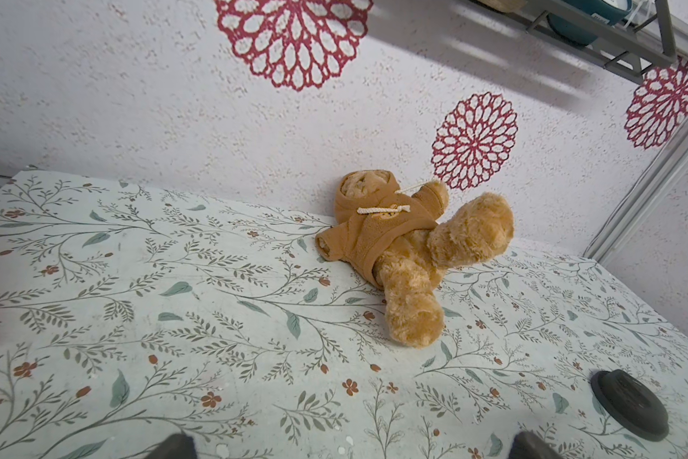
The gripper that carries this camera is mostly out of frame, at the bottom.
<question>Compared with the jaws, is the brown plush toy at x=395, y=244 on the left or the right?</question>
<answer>right</answer>
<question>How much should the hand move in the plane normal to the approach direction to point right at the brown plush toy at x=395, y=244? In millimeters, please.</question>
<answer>44 right and 89 down</answer>
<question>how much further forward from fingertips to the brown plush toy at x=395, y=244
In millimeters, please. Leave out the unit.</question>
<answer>328</answer>
